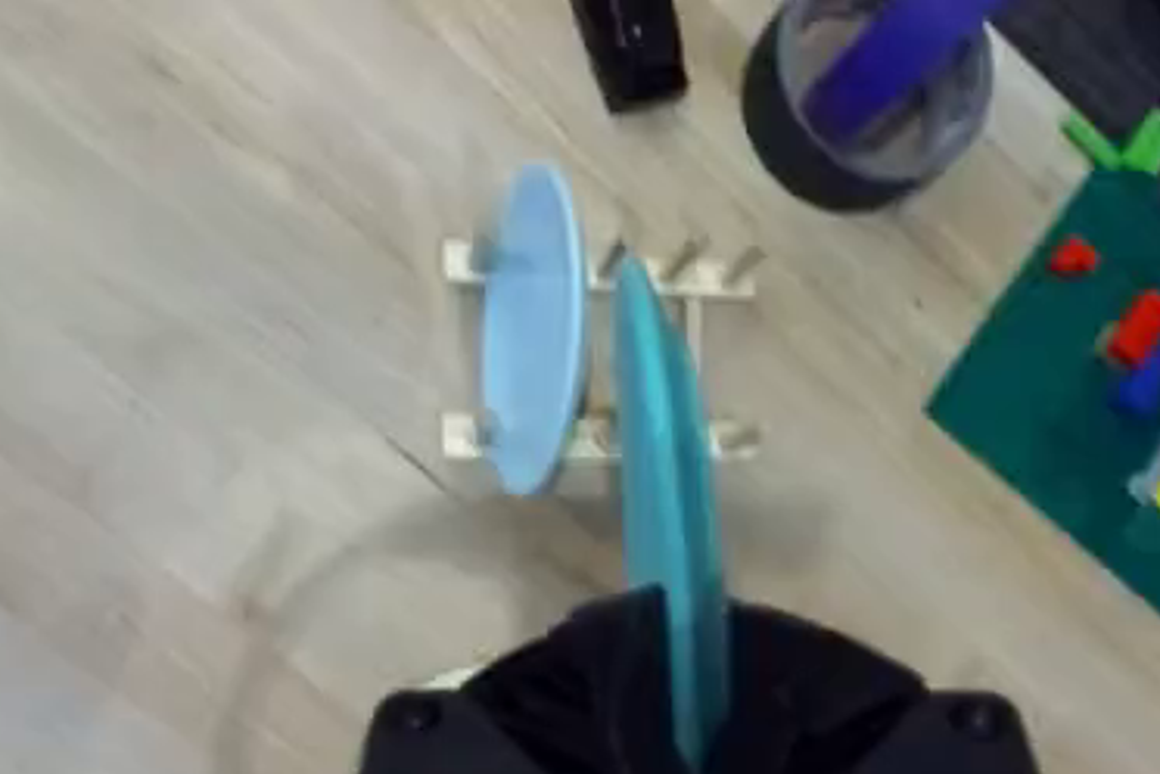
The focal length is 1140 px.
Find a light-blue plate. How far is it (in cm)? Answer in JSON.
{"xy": [536, 278], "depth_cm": 38.3}
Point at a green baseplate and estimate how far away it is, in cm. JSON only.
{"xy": [1021, 405], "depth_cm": 51.5}
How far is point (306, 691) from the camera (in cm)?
44.2
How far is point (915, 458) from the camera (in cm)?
50.5
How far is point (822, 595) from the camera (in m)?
0.49
